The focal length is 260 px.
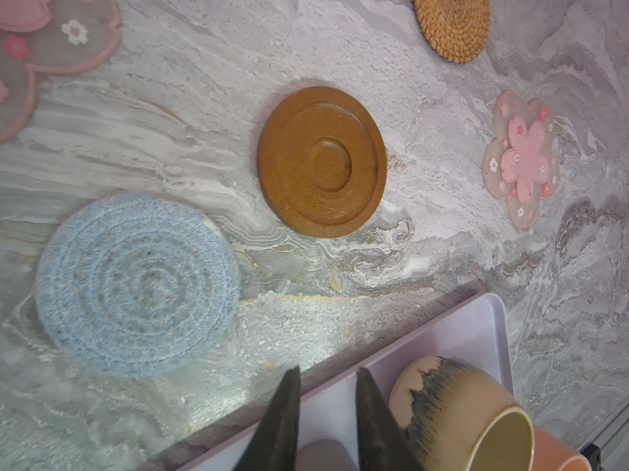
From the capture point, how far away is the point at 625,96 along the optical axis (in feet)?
1.342

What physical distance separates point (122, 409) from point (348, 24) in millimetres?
310

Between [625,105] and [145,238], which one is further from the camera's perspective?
[625,105]

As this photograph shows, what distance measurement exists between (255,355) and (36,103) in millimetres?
194

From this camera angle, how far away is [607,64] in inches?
15.01

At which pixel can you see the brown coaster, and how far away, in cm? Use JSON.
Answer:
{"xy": [321, 161], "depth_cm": 21.1}

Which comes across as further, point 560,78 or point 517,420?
point 560,78

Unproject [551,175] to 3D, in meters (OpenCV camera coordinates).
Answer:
(0.319, -0.075, 0.336)

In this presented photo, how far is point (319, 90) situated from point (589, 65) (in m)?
0.453

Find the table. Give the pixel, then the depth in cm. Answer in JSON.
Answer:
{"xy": [362, 253], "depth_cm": 23.6}

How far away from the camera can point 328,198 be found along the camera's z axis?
0.697ft

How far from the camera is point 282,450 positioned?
63 mm

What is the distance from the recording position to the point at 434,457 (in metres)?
0.182

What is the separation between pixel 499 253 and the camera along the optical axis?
310mm

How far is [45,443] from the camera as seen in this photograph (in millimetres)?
163

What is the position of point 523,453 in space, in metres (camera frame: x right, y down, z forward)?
(0.164, 0.160, 0.201)

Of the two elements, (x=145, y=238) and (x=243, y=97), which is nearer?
(x=145, y=238)

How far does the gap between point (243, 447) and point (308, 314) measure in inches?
3.95

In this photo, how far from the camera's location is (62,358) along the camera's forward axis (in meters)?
0.164
